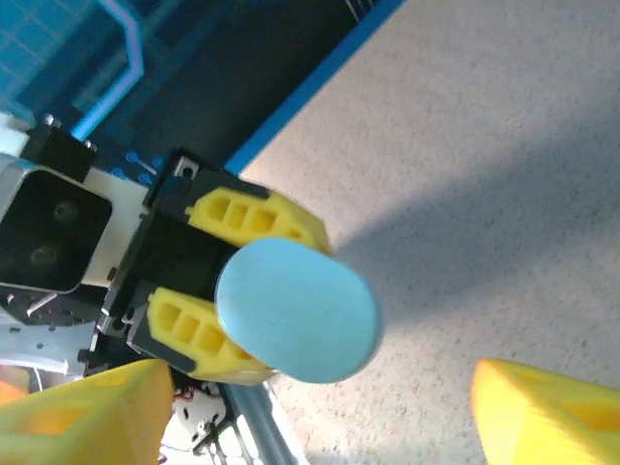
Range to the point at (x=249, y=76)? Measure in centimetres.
68.0cm

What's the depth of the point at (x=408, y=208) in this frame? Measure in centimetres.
45.7cm

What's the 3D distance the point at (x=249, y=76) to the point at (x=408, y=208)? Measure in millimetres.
393mm

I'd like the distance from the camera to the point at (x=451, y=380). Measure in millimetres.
345mm

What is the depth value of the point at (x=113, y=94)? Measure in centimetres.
59.7cm

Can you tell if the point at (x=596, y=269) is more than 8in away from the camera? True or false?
true

